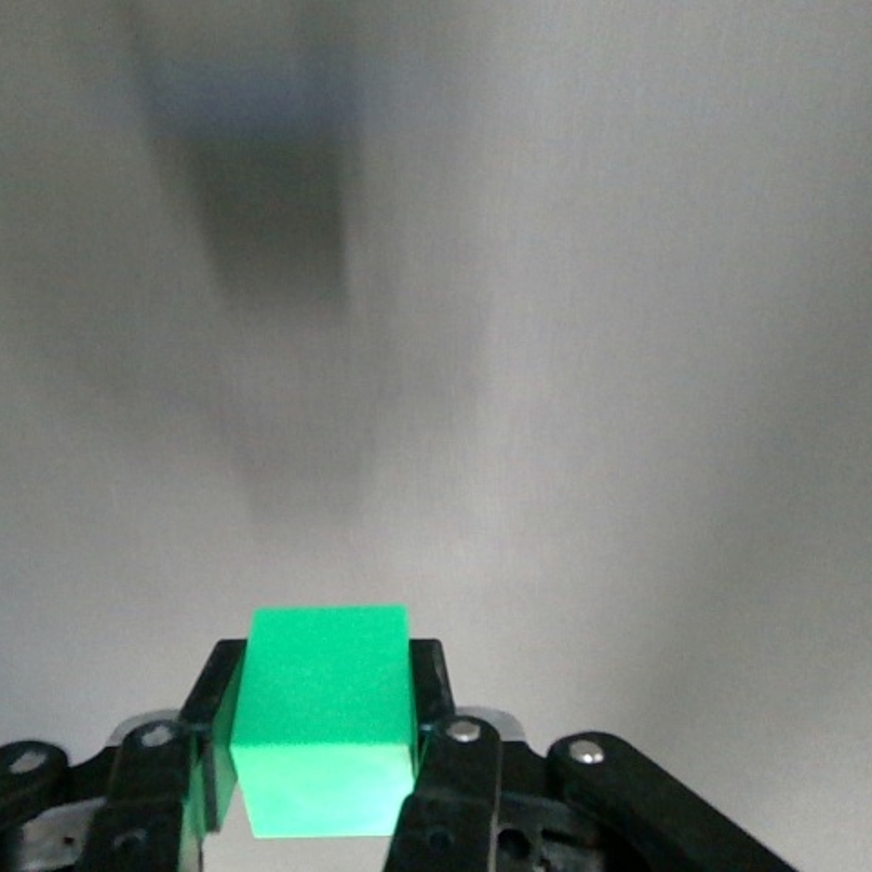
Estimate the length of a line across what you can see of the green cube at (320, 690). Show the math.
True size: about 4.7 cm
Endpoints: (318, 607), (325, 835)
Size in pixels = sqrt((325 - 318)^2 + (835 - 607)^2) = 228 px
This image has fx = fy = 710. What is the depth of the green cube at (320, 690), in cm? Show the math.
Distance from the camera = focal length * true size / size in pixels = 710 * 4.7 / 228 = 14.6 cm
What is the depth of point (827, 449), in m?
0.23
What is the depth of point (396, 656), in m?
0.15
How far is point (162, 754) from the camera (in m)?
0.11
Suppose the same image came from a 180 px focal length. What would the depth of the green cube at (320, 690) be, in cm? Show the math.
Distance from the camera = focal length * true size / size in pixels = 180 * 4.7 / 228 = 3.7 cm
